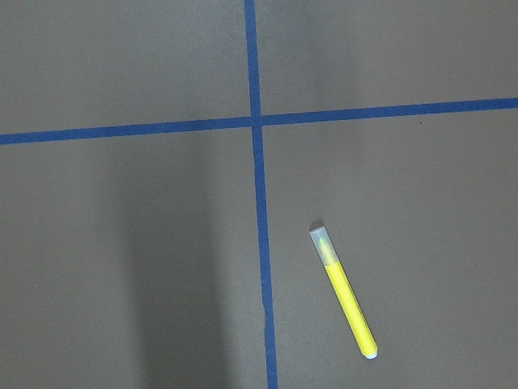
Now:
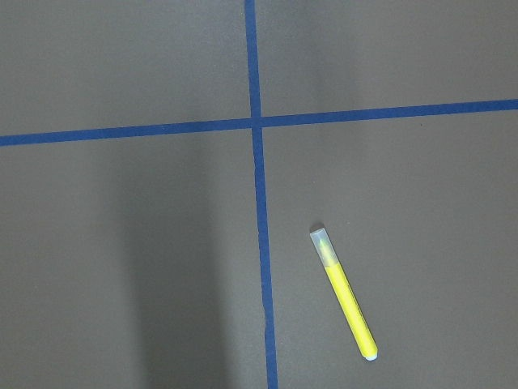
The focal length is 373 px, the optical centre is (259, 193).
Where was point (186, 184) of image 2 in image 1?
[186, 182]
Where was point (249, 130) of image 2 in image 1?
[249, 128]
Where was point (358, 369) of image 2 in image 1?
[358, 368]
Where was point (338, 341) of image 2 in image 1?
[338, 340]
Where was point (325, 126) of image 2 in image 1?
[325, 124]
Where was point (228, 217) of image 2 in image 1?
[228, 216]
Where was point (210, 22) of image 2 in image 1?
[210, 20]
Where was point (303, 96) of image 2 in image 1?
[302, 94]
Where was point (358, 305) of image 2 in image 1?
[358, 304]
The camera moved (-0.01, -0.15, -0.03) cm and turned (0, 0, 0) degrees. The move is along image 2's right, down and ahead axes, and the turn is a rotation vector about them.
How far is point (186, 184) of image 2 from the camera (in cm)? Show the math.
Match in image 1: (186, 182)
Lens distortion: small
Without the rotation = (186, 182) rotated by (0, 0, 0) degrees = (186, 182)
Parallax in y = 182 - 184 = -2 px, too small to triangulate
Depth ≈ 37.2 cm
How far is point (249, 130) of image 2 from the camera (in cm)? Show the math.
Match in image 1: (249, 128)
Lens distortion: small
Without the rotation = (249, 128) rotated by (0, 0, 0) degrees = (249, 128)
Parallax in y = 128 - 130 = -2 px, too small to triangulate
Depth ≈ 36.9 cm
